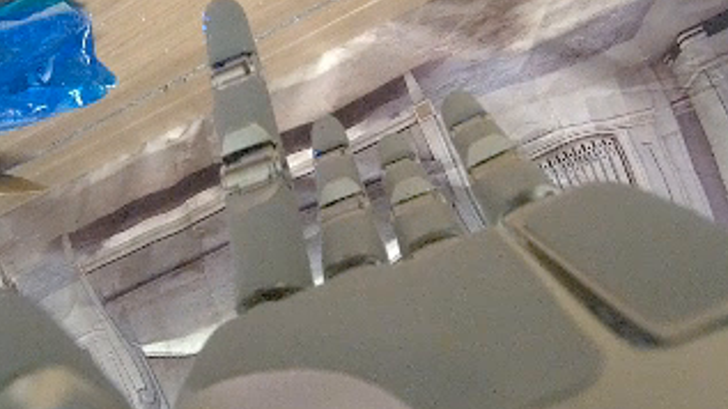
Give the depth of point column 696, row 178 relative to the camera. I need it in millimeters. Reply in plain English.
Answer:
From where the picture was taken, point column 696, row 178 is about 686 millimeters away.
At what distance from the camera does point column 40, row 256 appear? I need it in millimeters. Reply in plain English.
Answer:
The distance between the camera and point column 40, row 256 comes out to 791 millimeters.
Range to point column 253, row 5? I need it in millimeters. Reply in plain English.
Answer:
The depth of point column 253, row 5 is 373 millimeters.
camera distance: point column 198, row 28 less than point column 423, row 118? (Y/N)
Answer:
Y
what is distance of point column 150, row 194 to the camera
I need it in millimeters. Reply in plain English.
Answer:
The range from the camera to point column 150, row 194 is 766 millimeters.
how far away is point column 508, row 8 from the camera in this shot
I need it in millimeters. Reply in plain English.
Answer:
Point column 508, row 8 lies at roughly 694 millimeters from the camera.
